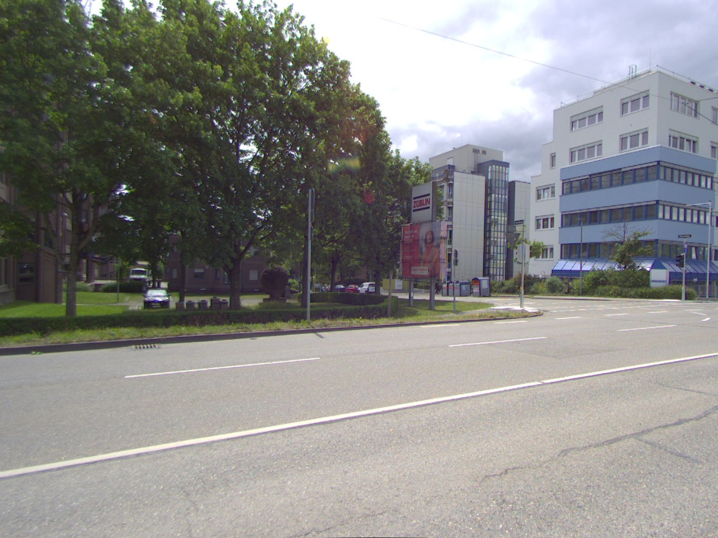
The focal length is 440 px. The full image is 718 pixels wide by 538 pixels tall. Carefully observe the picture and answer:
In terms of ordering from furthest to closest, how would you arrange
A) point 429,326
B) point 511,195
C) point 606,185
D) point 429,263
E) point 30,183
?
point 511,195, point 606,185, point 429,263, point 30,183, point 429,326

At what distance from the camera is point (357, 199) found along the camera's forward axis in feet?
78.6

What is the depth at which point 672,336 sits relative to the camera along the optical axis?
10225 millimetres

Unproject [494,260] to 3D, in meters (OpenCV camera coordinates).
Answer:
(23.39, -1.35, 74.91)

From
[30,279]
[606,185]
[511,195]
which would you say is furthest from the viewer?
[511,195]

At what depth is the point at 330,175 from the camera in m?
22.0

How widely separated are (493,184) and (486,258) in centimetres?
1201

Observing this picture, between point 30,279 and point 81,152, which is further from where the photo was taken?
point 30,279

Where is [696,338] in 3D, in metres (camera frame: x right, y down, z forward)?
(7.81, 1.54, 9.85)

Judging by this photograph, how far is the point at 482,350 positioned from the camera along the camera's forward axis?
27.1 ft

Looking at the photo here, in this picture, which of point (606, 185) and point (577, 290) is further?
point (606, 185)

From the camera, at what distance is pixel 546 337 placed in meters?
9.86

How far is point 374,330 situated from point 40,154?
10112mm

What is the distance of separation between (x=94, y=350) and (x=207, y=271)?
43486 millimetres

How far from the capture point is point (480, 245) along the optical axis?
71262mm

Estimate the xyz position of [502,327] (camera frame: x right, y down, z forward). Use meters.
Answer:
(3.99, 1.56, 12.10)

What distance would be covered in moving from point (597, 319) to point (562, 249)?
4132cm

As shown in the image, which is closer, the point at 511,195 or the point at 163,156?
the point at 163,156

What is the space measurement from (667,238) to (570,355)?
145 ft

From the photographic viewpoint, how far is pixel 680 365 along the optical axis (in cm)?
683

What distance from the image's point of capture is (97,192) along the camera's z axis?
14218 millimetres

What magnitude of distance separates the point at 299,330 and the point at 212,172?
8285 millimetres

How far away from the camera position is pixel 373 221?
25.1 m
